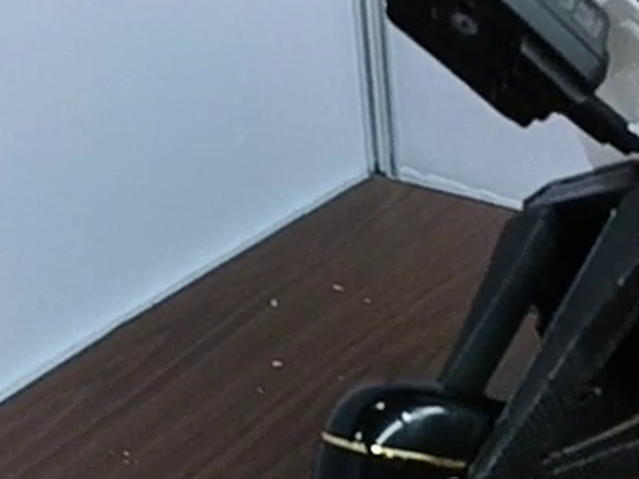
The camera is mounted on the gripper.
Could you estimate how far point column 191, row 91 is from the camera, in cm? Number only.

65

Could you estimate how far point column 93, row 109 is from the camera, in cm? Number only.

57

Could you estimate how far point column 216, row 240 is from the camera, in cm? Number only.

72

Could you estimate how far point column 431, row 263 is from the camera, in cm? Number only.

63

